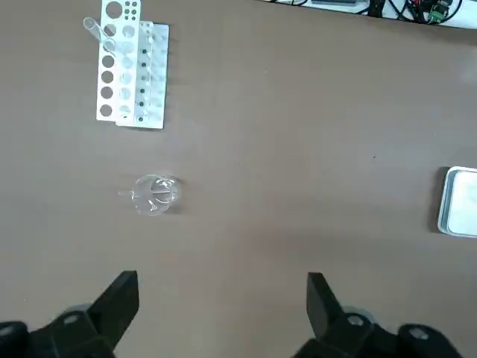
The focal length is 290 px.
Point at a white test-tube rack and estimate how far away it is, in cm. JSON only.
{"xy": [133, 44], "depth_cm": 52.1}
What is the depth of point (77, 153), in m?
0.629
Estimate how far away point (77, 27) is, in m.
0.612
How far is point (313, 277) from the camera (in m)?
0.131
